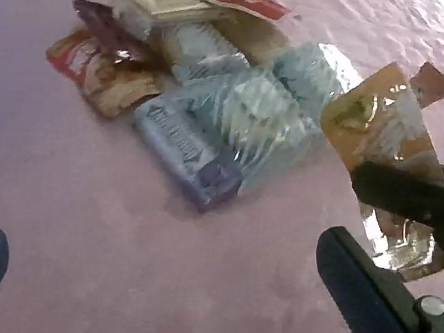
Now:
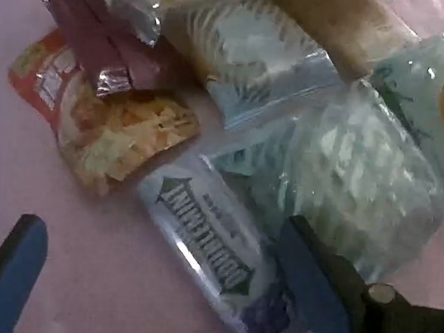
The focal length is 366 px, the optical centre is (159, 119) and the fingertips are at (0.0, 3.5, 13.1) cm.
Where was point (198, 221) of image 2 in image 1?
[170, 125]
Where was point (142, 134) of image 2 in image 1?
[137, 85]
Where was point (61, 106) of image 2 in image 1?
[86, 71]
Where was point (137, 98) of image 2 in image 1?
[133, 69]
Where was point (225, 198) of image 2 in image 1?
[184, 118]
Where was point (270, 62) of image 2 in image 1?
[208, 55]
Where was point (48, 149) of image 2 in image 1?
[75, 95]
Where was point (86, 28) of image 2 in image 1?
[104, 29]
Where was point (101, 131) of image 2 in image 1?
[114, 83]
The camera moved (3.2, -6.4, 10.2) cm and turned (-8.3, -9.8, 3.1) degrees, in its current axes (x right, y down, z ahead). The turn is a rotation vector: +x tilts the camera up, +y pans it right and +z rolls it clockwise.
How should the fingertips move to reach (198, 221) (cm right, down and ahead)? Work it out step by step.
Same point in image 1: (170, 125)
Lens distortion: small
With the camera's turn undone = (170, 125) rotated by (8.3, 9.8, -3.1) degrees = (233, 69)
Parallax in y = 69 − 221 = -152 px
Pixels from centre = 69 − 119 = -50 px
Depth = (focal length × move down − pixels from centre × move ahead) ÷ parallax = (366 × (-6.4) − (-50) × 10.2) ÷ (-152) = (-2342.4 − (-510)) ÷ (-152) = -1832.4 ÷ (-152) = 12.1 cm
Right of the camera ≈ 1.3 cm
Down from the camera ≈ 3.5 cm
From the fingertips = (right, down, depth) − fingertips = (1.3, 3.5, 12.1) − (0.0, 3.5, 13.1) = (1.3, 0.0, -1.0) cm
Between the fingers? yes
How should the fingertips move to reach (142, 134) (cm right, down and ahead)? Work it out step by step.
Same point in image 1: (137, 85)
Lens distortion: small
With the camera's turn undone = (137, 85) rotated by (8.3, 9.8, -3.1) degrees = (197, 30)
Parallax in y = 30 − 134 = -104 px
Pixels from centre = 30 − 119 = -89 px
Depth = (focal length × move down − pixels from centre × move ahead) ÷ parallax = (366 × (-6.4) − (-89) × 10.2) ÷ (-104) = (-2342.4 − (-907.8)) ÷ (-104) = -1434.6 ÷ (-104) = 13.8 cm
Right of the camera = (x − centre x) × depth ÷ focal length = (142 − 159) × 13.8 ÷ 366 = -0.6 cm
Down from the camera = (y − centre y) × depth ÷ focal length = (134 − 119) × 13.8 ÷ 366 = 0.6 cm
From the fingertips = (right, down, depth) − fingertips = (-0.6, 0.6, 13.8) − (0.0, 3.5, 13.1) = (-0.6, -2.9, 0.7) cm
Between the fingers? no
